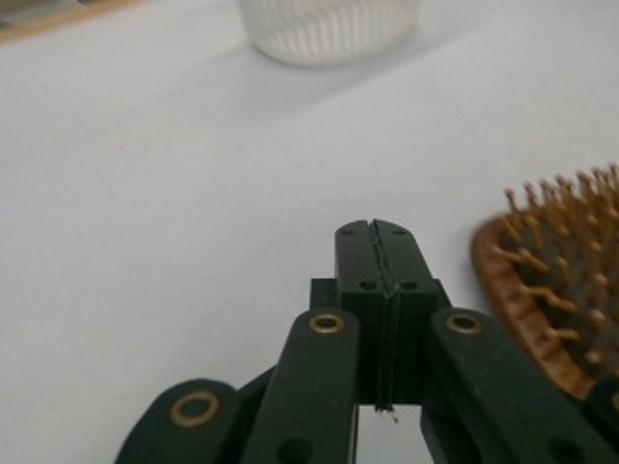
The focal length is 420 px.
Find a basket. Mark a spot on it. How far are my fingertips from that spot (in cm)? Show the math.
Where the fingertips would meet: pixel (363, 260), depth ≈ 11.4 cm
Basket: pixel (329, 29), depth ≈ 25.7 cm
Ahead = object depth - fingertip depth = 25.7 - 11.4 = 14.3 cm
Right of the fingertips ≈ -0.8 cm
Down from the fingertips ≈ -13.2 cm
Total distance = sqrt(ahead^2 + right^2 + down^2) = sqrt(14.3^2 + (-0.8)^2 + (-13.2)^2) = 19.5 cm
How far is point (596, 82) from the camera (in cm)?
24.3
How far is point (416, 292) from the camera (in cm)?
7.6
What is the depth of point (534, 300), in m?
0.146
